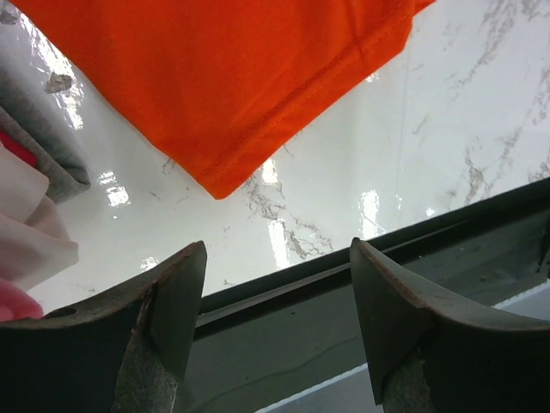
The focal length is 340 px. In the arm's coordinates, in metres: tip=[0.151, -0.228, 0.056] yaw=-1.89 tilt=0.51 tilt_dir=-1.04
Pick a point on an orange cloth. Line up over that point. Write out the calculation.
Orange cloth: at (218, 79)
Spot straight below the gripper: (246, 200)
Error right in the image ≈ -0.010 m
Error up in the image ≈ 0.066 m
Image right, in the arm's axes = (cos(yaw), sin(yaw)) = (cos(-1.89), sin(-1.89)) = (-0.314, -0.949)
Image up, in the arm's axes = (-sin(yaw), cos(yaw)) = (0.949, -0.314)
Move = error right × image right + error up × image up = -0.010 × (-0.314, -0.949) + 0.066 × (0.949, -0.314) = (0.066, -0.011) m
New position = tip + move = (0.151, -0.228) + (0.066, -0.011) = (0.217, -0.239) m
Length of the move = √(0.066² + (-0.011)²) = 0.067 m
Lined up already (within 0.02 m)? 0.067 ≥ 0.02, so no
